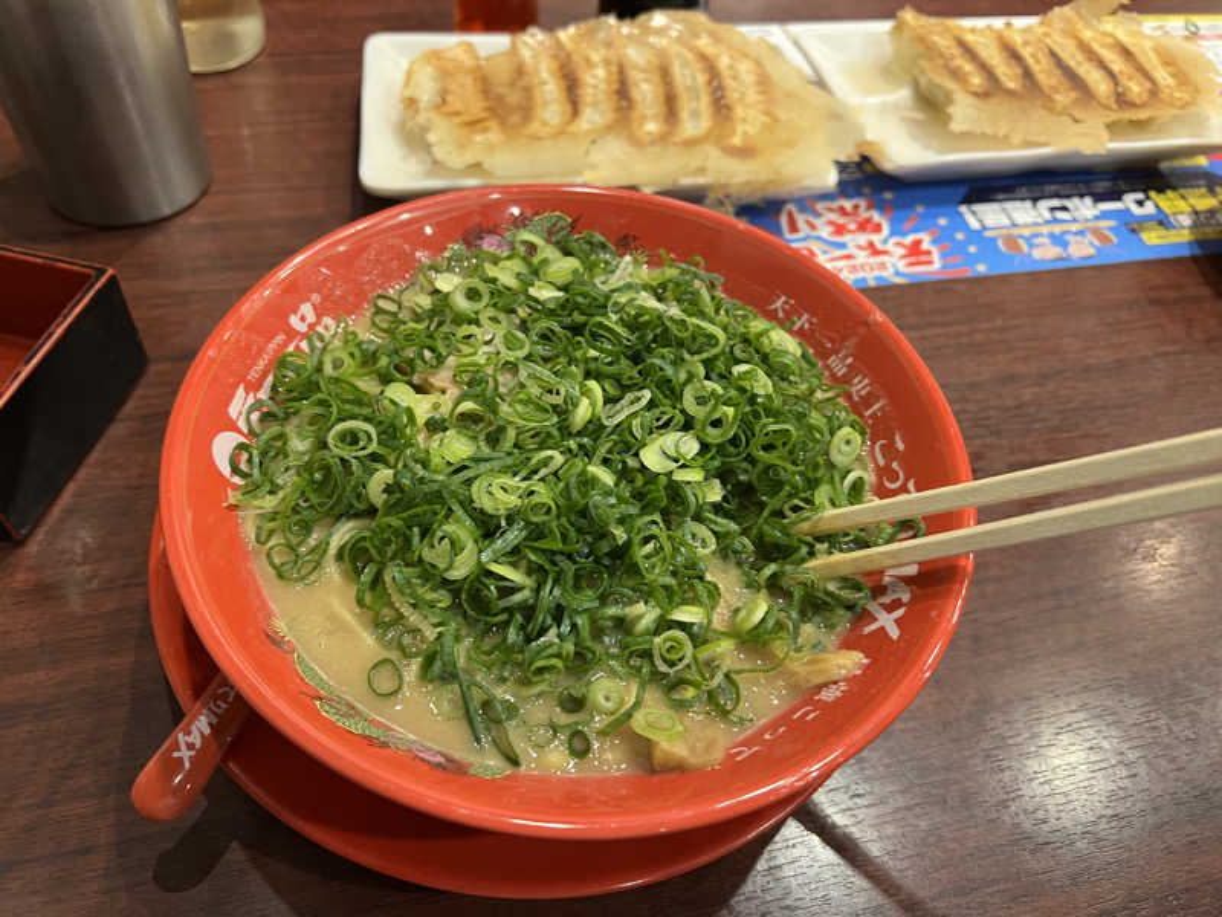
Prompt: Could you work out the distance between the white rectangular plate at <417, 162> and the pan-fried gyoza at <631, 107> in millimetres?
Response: I'd say 88 mm.

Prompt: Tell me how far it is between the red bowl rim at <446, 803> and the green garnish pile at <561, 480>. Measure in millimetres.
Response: It comes to 84 mm.

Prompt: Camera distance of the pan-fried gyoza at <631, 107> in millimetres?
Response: That's 411 mm.

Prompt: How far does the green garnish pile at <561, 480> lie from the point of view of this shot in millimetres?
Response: Roughly 255 mm from the viewpoint.

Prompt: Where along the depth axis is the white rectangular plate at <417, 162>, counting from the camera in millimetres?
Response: 399 mm or so.

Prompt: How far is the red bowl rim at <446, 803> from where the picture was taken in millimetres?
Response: Roughly 203 mm.

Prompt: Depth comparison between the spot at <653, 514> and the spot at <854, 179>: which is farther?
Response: It would be the spot at <854, 179>.

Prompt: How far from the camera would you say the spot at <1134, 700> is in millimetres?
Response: 291 mm, roughly.

